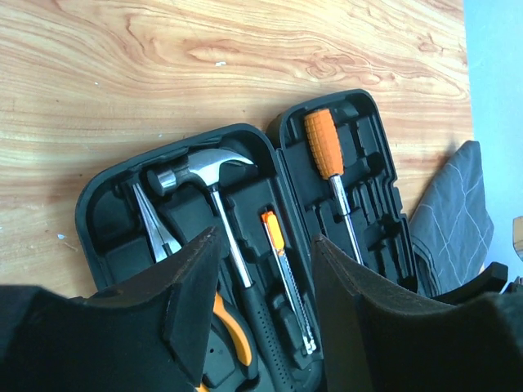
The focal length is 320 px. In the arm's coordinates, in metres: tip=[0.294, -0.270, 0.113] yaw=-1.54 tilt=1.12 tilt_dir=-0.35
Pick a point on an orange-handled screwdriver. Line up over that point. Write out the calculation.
Orange-handled screwdriver: at (322, 135)
Going straight down, the gripper lands at: (179, 235)
Offset right in the picture ≈ 0.112 m
Offset up in the picture ≈ 0.090 m
Picture right, in the arm's axes = (cos(yaw), sin(yaw)) = (cos(-1.54), sin(-1.54)) = (0.031, -1.000)
Picture up, in the arm's axes = (-sin(yaw), cos(yaw)) = (1.000, 0.031)
Move = offset right * picture right + offset up * picture up = 0.112 * (0.031, -1.000) + 0.090 * (1.000, 0.031) = (0.093, -0.109) m
Goal = tip + move = (0.294, -0.270) + (0.093, -0.109) = (0.387, -0.379) m
Distance to move = sqrt(0.093^2 + (-0.109)^2) = 0.143 m
Lined up to begin with (within 0.02 m)? 0.143 >= 0.02, so no
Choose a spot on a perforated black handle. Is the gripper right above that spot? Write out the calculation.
Perforated black handle: at (258, 316)
Going straight down, the gripper lands at: (179, 235)
Offset right in the picture ≈ 0.058 m
Offset up in the picture ≈ -0.060 m
Picture right, in the arm's axes = (cos(yaw), sin(yaw)) = (cos(-1.54), sin(-1.54)) = (0.031, -1.000)
Picture up, in the arm's axes = (-sin(yaw), cos(yaw)) = (1.000, 0.031)
Move = offset right * picture right + offset up * picture up = 0.058 * (0.031, -1.000) + (-0.060) * (1.000, 0.031) = (-0.058, -0.060) m
Goal = tip + move = (0.294, -0.270) + (-0.058, -0.060) = (0.236, -0.330) m
Distance to move = sqrt((-0.058)^2 + (-0.060)^2) = 0.083 m
Lined up (within 0.02 m)? 0.083 >= 0.02, so no
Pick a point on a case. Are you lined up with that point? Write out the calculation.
Case: at (283, 184)
Going straight down, the gripper lands at: (179, 235)
Offset right in the picture ≈ 0.068 m
Offset up in the picture ≈ 0.041 m
Picture right, in the arm's axes = (cos(yaw), sin(yaw)) = (cos(-1.54), sin(-1.54)) = (0.031, -1.000)
Picture up, in the arm's axes = (-sin(yaw), cos(yaw)) = (1.000, 0.031)
Move = offset right * picture right + offset up * picture up = 0.068 * (0.031, -1.000) + 0.041 * (1.000, 0.031) = (0.043, -0.067) m
Goal = tip + move = (0.294, -0.270) + (0.043, -0.067) = (0.337, -0.337) m
Distance to move = sqrt(0.043^2 + (-0.067)^2) = 0.080 m
Lined up (within 0.02 m)? 0.080 >= 0.02, so no
